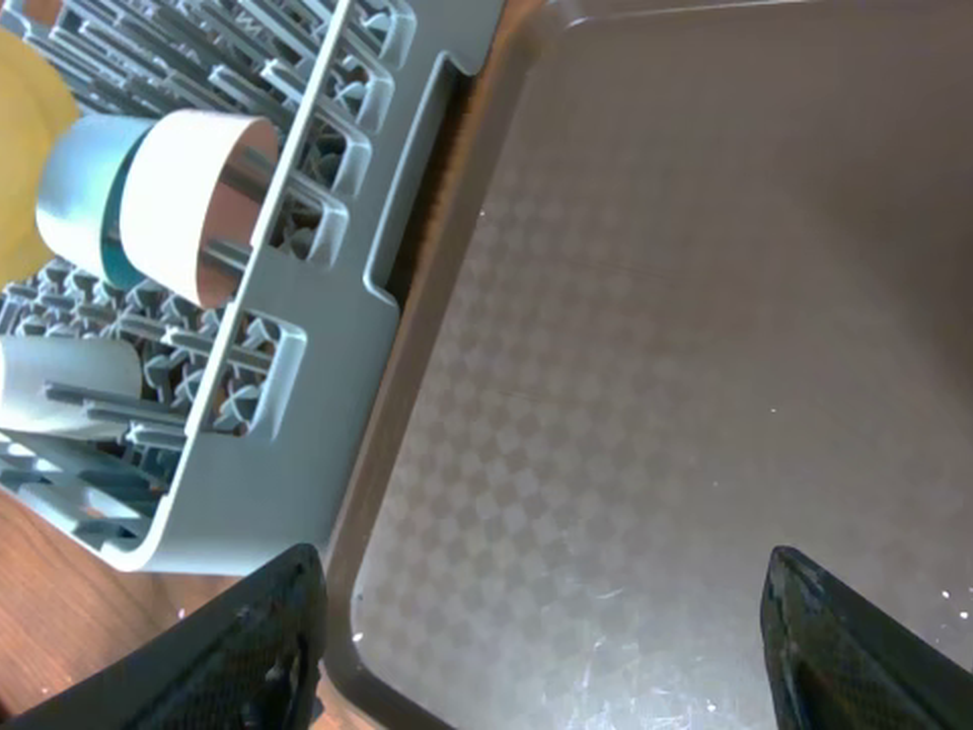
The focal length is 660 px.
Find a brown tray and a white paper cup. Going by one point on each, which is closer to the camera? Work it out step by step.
Brown tray: pixel (755, 325), depth ≈ 28.8 cm
White paper cup: pixel (11, 366), depth ≈ 40.7 cm
Depths: 28.8 < 40.7
Answer: brown tray
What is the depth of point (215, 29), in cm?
45.0
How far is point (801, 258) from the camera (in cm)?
28.5
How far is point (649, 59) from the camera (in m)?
0.350
